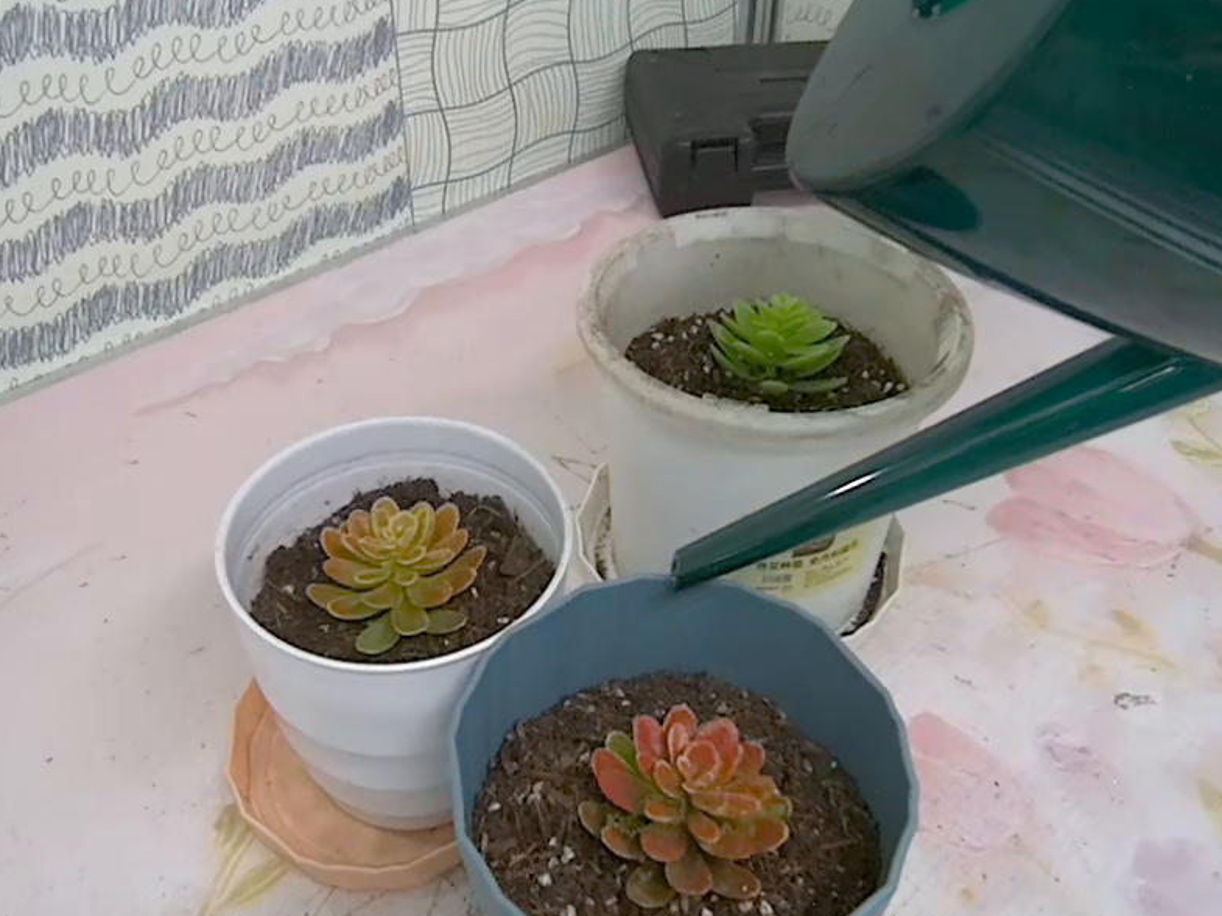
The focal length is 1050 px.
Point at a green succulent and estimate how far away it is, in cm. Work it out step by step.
Pixel: (780, 340)
Edges: (712, 345), (844, 345)
Size in the image = 844 - 712 = 132 px
True size: about 6.0 cm
Distance from the camera = focal length * true size / size in the image = 1050 * 6.0 / 132 = 47.7 cm
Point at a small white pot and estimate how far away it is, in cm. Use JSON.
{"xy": [365, 715], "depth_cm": 35.5}
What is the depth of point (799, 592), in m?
0.47
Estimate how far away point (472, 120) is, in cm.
83.8
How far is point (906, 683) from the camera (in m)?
0.49
